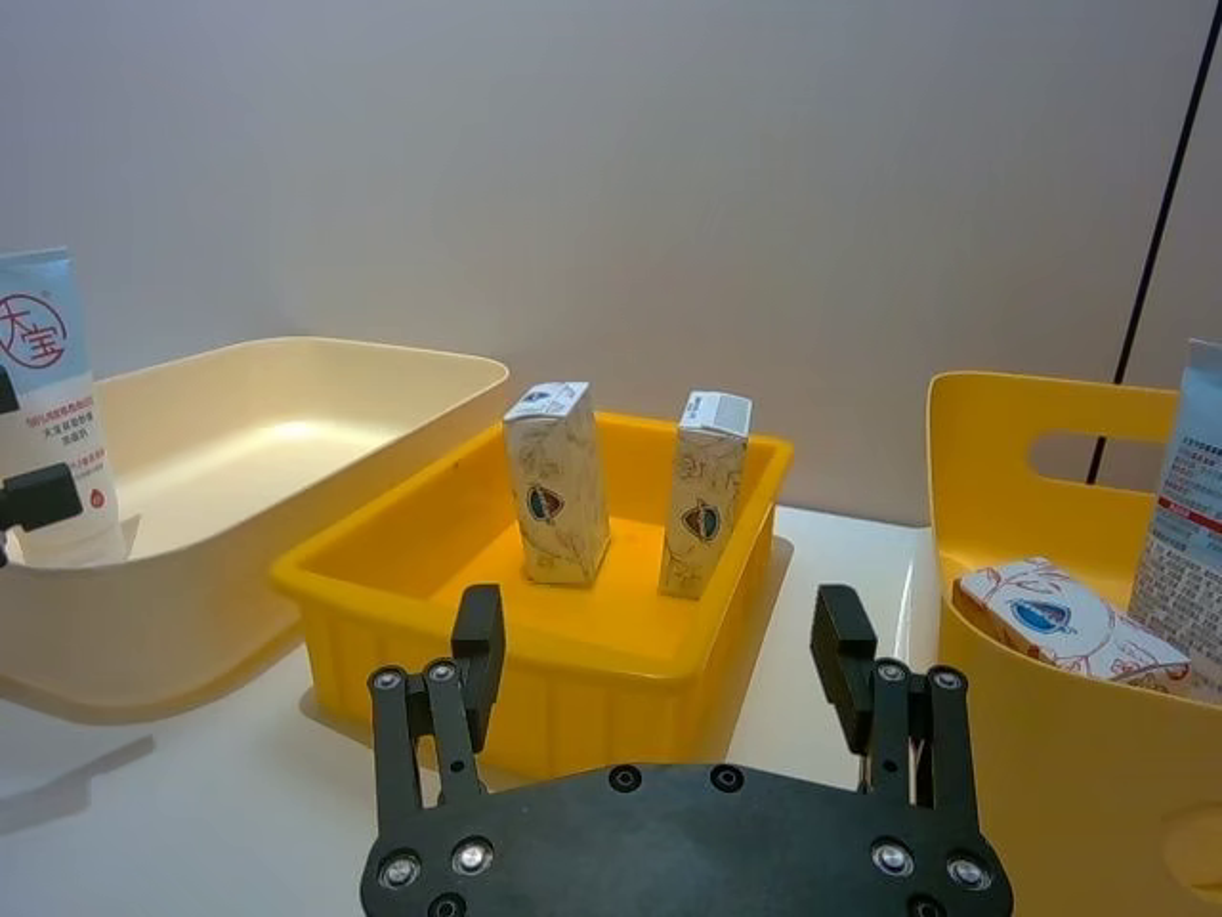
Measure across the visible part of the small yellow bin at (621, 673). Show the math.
Real size ≈ 23.6 cm
Opposite edges: (285, 556), (758, 621)
Size in pixels = √((758 − 285)² + (621 − 556)²) = 477 px
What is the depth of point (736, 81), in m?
0.450
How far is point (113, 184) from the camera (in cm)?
64.9
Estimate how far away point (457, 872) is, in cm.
10.5
